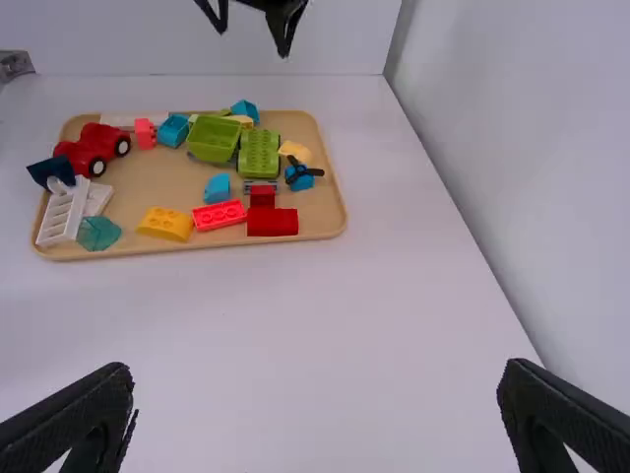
Question: In a straight line, how far is the yellow block located at [165, 225] from the fingertips? Roughly is fine.
Answer: around 41 cm

Question: In a straight line, how far is the pink-red block located at [219, 216] from the fingertips? Roughly is fine.
Answer: around 42 cm

Question: In a straight line, how far is the teal block located at [96, 234] from the fingertips? Roughly is fine.
Answer: around 44 cm

